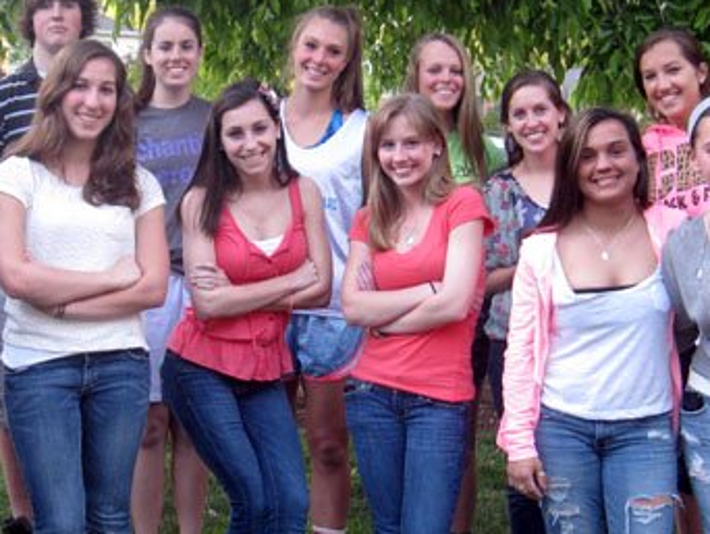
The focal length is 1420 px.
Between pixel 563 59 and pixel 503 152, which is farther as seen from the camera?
pixel 563 59

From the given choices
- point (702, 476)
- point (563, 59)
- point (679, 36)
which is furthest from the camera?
point (563, 59)

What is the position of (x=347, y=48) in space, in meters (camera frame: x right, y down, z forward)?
(-0.03, -0.76, 5.01)

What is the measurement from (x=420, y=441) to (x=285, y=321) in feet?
2.13

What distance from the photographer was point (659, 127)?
4688 mm

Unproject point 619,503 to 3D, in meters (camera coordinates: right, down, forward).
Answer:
(0.74, 0.67, 4.04)

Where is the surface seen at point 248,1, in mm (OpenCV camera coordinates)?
(-552, -1369, 7318)

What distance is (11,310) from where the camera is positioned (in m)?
4.18

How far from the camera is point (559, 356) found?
4.14 metres

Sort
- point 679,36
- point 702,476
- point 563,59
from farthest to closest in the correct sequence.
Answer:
point 563,59 → point 679,36 → point 702,476

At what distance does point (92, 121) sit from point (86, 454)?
1.00 metres

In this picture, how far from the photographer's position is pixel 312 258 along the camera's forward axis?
452cm

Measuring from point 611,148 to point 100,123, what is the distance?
1.51 meters

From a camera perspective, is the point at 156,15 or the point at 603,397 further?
the point at 156,15

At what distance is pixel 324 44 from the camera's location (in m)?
4.95

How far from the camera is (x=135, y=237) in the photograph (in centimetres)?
431

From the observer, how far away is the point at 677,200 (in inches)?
175

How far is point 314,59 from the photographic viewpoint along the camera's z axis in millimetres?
4956

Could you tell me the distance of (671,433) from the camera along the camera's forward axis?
4.09m

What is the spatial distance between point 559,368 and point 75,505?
57.4 inches

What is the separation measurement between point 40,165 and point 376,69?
5702 mm

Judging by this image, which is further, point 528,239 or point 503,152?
point 503,152

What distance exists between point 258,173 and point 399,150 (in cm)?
48
